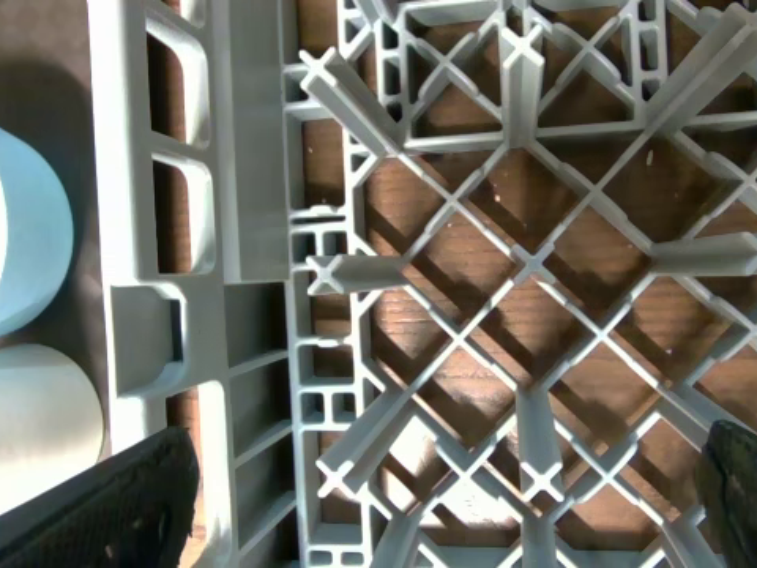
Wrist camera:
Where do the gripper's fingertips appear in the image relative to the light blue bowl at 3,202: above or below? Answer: Below.
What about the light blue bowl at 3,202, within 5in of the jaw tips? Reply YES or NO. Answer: NO.
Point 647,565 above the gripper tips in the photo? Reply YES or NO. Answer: NO.
